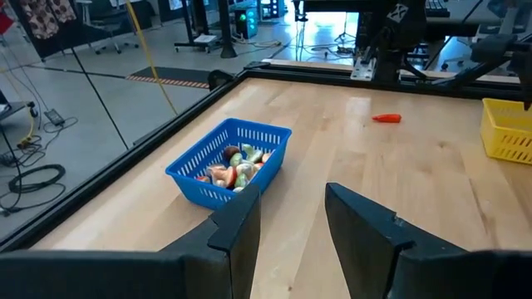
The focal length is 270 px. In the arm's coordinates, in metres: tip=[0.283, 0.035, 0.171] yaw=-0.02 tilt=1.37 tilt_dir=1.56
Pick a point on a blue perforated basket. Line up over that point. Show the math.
Blue perforated basket: pixel (235, 132)
Going straight down, the gripper lands: below the image
Gap right in the image ≈ -0.067 m
Gap up in the image ≈ 0.306 m
Image right, in the arm's axes = (cos(yaw), sin(yaw)) = (cos(-0.02), sin(-0.02)) = (1.000, -0.020)
Image up, in the arm's axes = (-sin(yaw), cos(yaw)) = (0.020, 1.000)
Move = gap right × image right + gap up × image up = -0.067 × (1.000, -0.020) + 0.306 × (0.020, 1.000) = (-0.061, 0.307) m
Target = tip + move = (0.283, 0.035) + (-0.061, 0.307) = (0.222, 0.342) m
Distance to move = √((-0.061)² + 0.307²) = 0.313 m
Lined up to begin with (within 0.02 m)? 0.313 ≥ 0.02, so no
